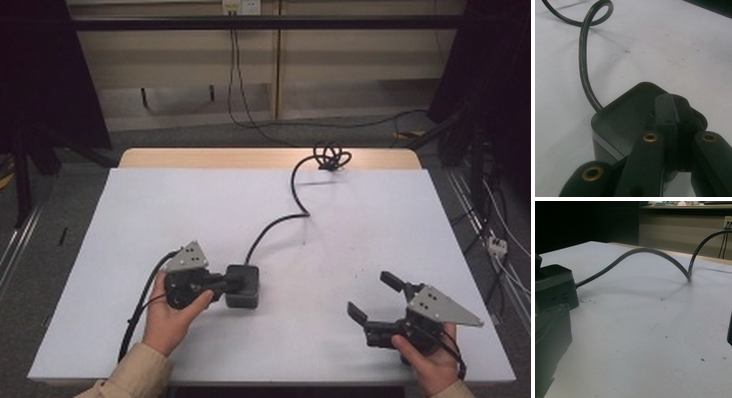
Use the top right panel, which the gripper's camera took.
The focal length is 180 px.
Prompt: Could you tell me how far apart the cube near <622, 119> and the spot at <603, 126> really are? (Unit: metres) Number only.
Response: 0.012

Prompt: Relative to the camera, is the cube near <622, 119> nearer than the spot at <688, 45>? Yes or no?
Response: Yes.

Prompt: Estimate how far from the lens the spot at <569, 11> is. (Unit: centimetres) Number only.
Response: 33.7

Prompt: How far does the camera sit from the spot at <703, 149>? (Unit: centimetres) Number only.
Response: 6.2

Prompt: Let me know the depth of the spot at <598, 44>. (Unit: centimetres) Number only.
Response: 27.2

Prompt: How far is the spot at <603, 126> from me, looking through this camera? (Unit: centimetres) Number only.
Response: 10.6

